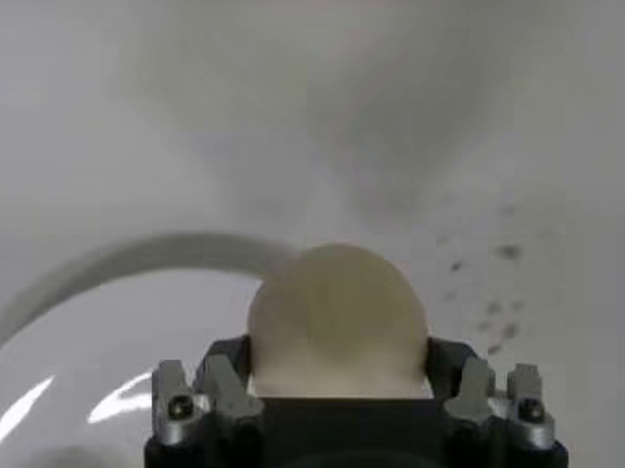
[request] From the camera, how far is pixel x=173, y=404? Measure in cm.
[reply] 15.2 centimeters
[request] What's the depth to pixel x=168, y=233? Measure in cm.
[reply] 37.3 centimeters
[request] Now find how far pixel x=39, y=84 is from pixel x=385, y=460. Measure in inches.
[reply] 13.9 inches
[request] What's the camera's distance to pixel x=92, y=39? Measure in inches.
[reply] 14.7 inches
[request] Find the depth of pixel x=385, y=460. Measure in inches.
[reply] 5.4 inches
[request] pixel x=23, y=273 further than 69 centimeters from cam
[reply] no
